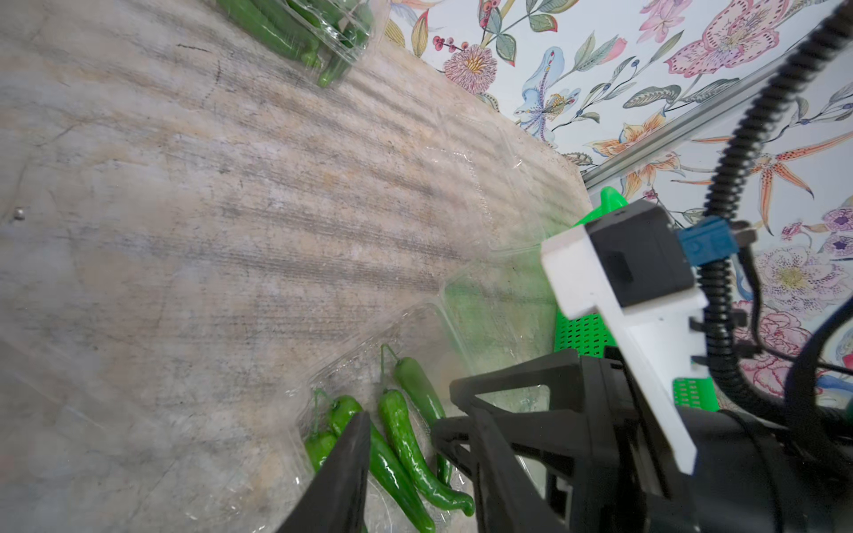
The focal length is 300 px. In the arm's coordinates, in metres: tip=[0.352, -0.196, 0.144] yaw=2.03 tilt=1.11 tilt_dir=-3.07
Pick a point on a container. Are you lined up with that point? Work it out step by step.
Container: at (321, 34)
Where the gripper would land if lowered straight down: (294, 432)
Gap right in the picture ≈ -0.051 m, ignoring height (the point only appears right of the landing spot because of the viewpoint)
Gap up in the picture ≈ 0.297 m
Picture right, in the arm's axes = (cos(yaw), sin(yaw)) = (cos(2.03), sin(2.03)) = (-0.443, 0.896)
Picture up, in the arm's axes = (-sin(yaw), cos(yaw)) = (-0.896, -0.443)
Move = gap right × picture right + gap up × picture up = -0.051 × (-0.443, 0.896) + 0.297 × (-0.896, -0.443) = (-0.244, -0.177) m
New position = tip + move = (0.352, -0.196) + (-0.244, -0.177) = (0.108, -0.373) m
Distance to move = √((-0.244)² + (-0.177)²) = 0.301 m
Lined up (within 0.02 m)? 0.301 ≥ 0.02, so no
